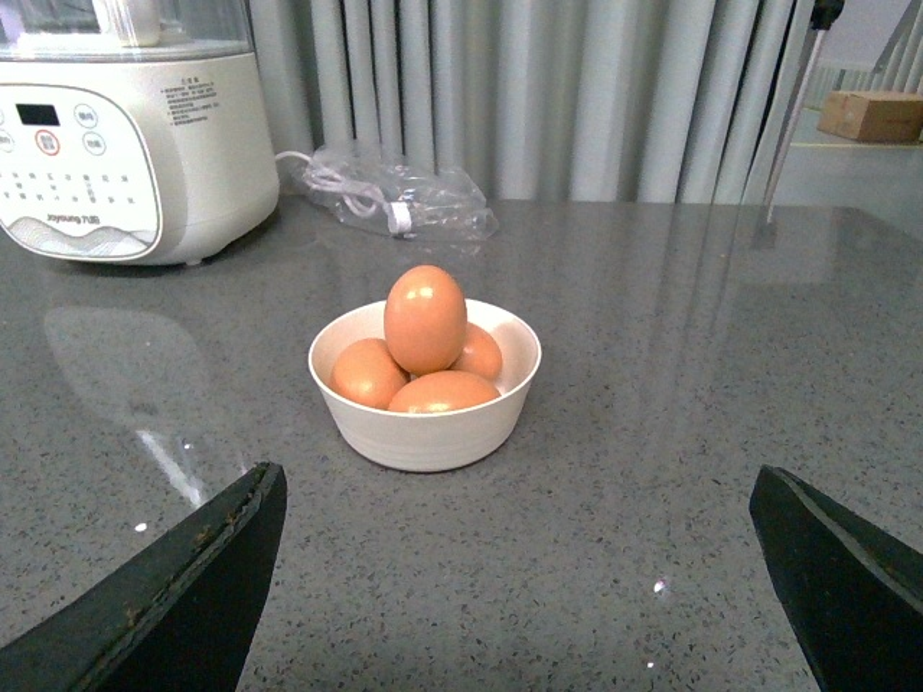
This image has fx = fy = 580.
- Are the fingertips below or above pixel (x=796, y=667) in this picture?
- above
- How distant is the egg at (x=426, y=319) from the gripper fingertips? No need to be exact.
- roughly 18 centimeters
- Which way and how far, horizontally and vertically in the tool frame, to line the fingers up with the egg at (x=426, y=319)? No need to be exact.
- 3 centimeters to the left, 6 centimeters down
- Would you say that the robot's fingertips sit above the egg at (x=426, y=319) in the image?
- no
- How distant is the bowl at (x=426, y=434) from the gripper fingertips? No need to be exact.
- roughly 16 centimeters
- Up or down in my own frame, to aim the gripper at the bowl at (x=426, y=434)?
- down
